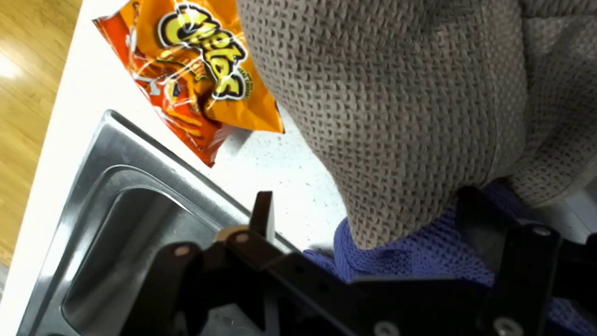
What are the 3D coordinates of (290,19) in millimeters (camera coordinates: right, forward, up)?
(-4, 133, 56)

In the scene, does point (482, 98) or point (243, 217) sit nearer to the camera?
point (482, 98)

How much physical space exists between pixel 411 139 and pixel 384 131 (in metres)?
0.012

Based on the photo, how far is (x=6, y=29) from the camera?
1.387 metres

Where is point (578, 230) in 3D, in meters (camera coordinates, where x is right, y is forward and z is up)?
(0.166, 0.204, -0.040)

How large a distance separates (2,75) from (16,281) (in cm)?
150.1

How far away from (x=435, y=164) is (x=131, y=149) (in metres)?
0.247

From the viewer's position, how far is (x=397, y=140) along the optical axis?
139 millimetres

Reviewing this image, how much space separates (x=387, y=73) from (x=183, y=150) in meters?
0.188

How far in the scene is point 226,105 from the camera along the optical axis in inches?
7.31

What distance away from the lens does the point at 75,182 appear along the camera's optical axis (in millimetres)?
328

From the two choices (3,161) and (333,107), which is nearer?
(333,107)

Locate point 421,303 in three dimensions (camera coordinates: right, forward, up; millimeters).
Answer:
(30, 86, -35)

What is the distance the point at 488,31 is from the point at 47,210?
0.432 metres

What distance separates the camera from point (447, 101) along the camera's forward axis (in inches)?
5.49

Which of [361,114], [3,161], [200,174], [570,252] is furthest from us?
[3,161]

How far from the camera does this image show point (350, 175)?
152mm

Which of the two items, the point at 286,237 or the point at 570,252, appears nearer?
the point at 570,252

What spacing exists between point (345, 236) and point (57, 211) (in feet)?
1.045

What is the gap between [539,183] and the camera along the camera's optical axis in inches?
7.40

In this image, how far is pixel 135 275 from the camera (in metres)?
0.570

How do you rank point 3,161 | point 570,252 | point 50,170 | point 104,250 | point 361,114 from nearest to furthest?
1. point 570,252
2. point 361,114
3. point 50,170
4. point 104,250
5. point 3,161

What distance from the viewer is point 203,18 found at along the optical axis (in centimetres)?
18.1
